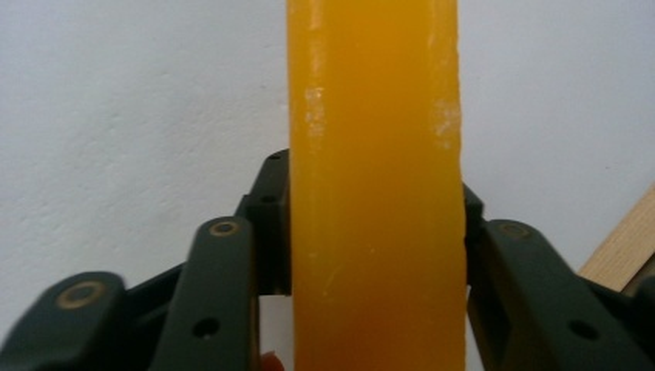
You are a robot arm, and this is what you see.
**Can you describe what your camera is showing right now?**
A glossy orange bar stands upright in front of my dark gripper, with a pale, lightly textured surface behind it and a piece of wood at the right edge.

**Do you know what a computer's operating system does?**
It manages the computer's hardware and lets other programs run on it.

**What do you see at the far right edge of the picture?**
A piece of light wood

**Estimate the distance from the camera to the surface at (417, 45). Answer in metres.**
0.071 metres

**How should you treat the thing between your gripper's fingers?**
I should hold it gently but firmly, since its smooth surface could slip or get marked.

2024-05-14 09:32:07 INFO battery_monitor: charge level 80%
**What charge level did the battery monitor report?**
The battery monitor reported a charge level of 80%.

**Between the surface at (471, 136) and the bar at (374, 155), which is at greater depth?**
The surface at (471, 136)

